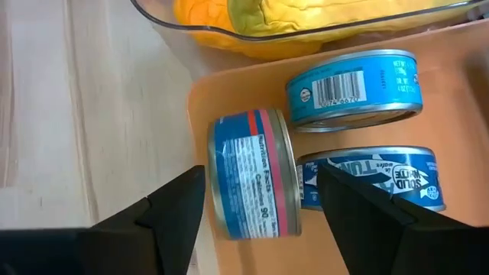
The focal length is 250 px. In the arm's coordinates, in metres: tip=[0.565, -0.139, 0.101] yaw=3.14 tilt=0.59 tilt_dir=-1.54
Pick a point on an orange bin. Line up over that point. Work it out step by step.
Orange bin: at (458, 134)
Where the gripper would land: (265, 179)
Error right in the image ≈ 0.177 m
Error up in the image ≈ 0.044 m
Image right, in the arm's axes = (cos(yaw), sin(yaw)) = (cos(3.14), sin(3.14)) = (-1.000, 0.002)
Image up, in the arm's axes = (-sin(yaw), cos(yaw)) = (-0.002, -1.000)
Move = error right × image right + error up × image up = 0.177 × (-1.000, 0.002) + 0.044 × (-0.002, -1.000) = (-0.177, -0.044) m
Target = tip + move = (0.565, -0.139) + (-0.177, -0.044) = (0.388, -0.183) m
Distance to move = √((-0.177)² + (-0.044)²) = 0.182 m
Already lined up (within 0.02 m)? 0.182 ≥ 0.02, so no
